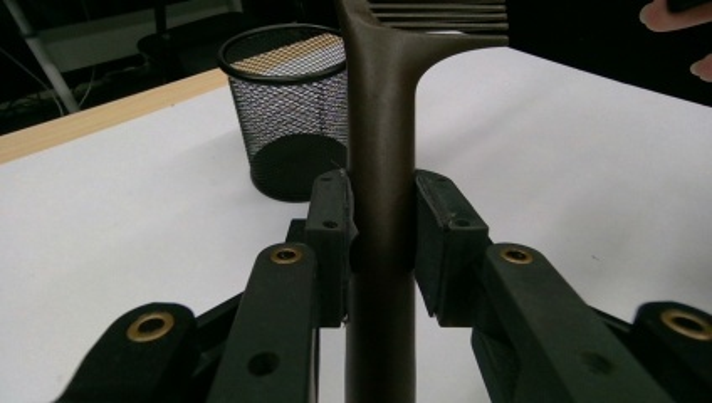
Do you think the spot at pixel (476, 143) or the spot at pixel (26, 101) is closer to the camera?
The nearer to the camera, of the spot at pixel (476, 143) and the spot at pixel (26, 101), is the spot at pixel (476, 143).
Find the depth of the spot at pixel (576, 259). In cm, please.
From the viewpoint of this photo, the spot at pixel (576, 259) is 23.5 cm away.
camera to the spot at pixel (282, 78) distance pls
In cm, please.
The image puts the spot at pixel (282, 78) at a depth of 20.6 cm.
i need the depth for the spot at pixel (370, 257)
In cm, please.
The distance from the camera to the spot at pixel (370, 257) is 9.4 cm.
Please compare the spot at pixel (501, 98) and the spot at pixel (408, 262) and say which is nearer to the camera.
Comparing the spot at pixel (501, 98) and the spot at pixel (408, 262), the smaller distance from the camera belongs to the spot at pixel (408, 262).
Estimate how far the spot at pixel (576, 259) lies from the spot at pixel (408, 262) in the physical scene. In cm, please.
In the real scene, the spot at pixel (408, 262) and the spot at pixel (576, 259) are separated by 19.2 cm, point to point.
